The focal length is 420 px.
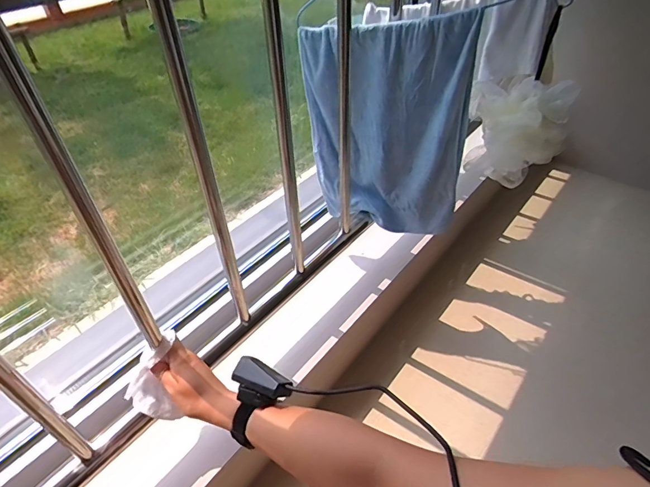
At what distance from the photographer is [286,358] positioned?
2.440 ft

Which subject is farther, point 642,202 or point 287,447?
point 642,202

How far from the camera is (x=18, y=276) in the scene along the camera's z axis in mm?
2307

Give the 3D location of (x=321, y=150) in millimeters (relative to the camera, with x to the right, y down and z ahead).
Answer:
(-6, -167, 749)

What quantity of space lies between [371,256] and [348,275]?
0.214ft

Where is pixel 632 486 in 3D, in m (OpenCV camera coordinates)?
(0.185, 0.146, 0.251)

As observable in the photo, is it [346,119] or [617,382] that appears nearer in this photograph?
[346,119]

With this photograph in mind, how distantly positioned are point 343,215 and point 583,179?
1.005 m

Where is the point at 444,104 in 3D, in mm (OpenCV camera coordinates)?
(187, -217, 652)

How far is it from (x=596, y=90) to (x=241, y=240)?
1085 millimetres

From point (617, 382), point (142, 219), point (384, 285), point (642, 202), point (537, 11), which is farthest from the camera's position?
point (142, 219)

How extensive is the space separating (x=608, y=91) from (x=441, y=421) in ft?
2.643

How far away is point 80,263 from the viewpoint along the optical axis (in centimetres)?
220.8

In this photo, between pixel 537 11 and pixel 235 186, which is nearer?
pixel 537 11

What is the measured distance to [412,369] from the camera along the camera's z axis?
2.845ft

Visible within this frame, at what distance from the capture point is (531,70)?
70.6cm

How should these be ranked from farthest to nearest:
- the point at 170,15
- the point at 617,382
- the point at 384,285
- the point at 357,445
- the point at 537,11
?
the point at 617,382 > the point at 384,285 > the point at 537,11 > the point at 357,445 > the point at 170,15

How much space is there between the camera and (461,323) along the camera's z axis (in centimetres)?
97.2

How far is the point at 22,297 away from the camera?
2054mm

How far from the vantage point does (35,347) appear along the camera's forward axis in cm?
178.1

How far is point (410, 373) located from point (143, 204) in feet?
7.698

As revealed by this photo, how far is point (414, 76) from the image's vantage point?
638mm

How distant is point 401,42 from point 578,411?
936 mm
